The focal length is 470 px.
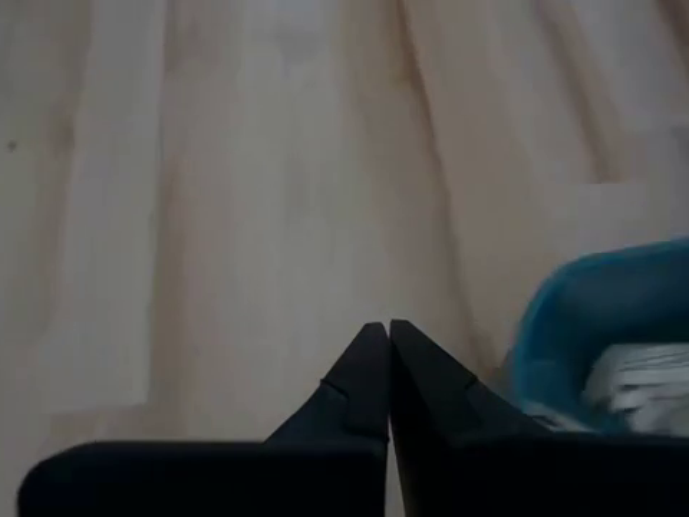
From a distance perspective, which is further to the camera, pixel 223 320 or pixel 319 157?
pixel 319 157

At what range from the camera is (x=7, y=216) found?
8.78 inches

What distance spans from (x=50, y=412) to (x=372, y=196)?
16.7 centimetres

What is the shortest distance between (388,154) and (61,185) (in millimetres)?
164

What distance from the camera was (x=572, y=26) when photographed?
258 millimetres

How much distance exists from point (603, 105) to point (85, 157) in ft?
0.868

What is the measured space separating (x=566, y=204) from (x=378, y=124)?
0.319 feet

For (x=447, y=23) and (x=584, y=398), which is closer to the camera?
(x=584, y=398)

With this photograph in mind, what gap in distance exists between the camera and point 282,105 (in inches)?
9.57

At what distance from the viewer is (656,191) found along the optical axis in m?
0.218

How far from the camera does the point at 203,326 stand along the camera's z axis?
20.0 centimetres

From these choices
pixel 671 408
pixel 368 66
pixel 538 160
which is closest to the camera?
pixel 671 408

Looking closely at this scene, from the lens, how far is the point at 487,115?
23.7cm

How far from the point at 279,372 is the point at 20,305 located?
0.124 m

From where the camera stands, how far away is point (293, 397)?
0.615ft

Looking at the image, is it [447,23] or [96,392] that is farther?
[447,23]

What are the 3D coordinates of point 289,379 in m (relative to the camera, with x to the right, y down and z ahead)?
(-0.023, 0.050, 0.190)

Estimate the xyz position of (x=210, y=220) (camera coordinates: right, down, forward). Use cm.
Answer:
(-6.4, -1.8, 21.9)

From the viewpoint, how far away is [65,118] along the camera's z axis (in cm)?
24.4

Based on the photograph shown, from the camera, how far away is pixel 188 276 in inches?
8.20

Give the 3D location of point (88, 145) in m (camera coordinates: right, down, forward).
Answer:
(-0.133, -0.058, 0.237)

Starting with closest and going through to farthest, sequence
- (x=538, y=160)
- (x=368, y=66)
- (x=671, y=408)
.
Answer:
(x=671, y=408) < (x=538, y=160) < (x=368, y=66)

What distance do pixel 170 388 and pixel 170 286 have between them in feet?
0.148
